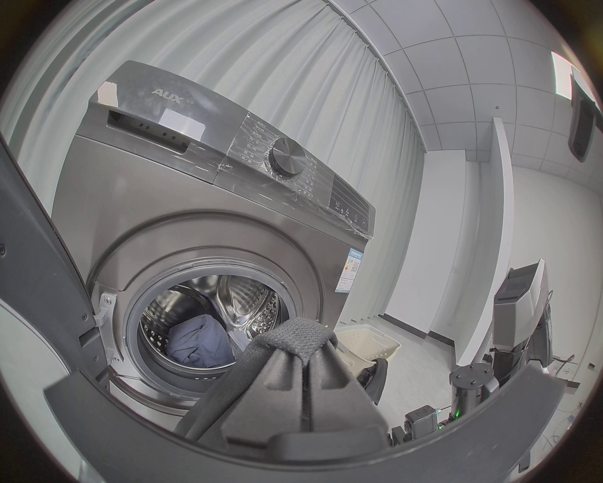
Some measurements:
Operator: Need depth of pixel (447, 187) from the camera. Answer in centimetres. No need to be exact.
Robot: around 187 centimetres
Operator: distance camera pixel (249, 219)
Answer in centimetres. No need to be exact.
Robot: around 23 centimetres
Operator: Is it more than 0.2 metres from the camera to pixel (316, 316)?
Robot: yes
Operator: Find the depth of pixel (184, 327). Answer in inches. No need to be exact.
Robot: around 15 inches
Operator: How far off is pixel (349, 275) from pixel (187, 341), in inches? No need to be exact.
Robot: around 19 inches
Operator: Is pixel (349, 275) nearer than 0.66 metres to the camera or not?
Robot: yes
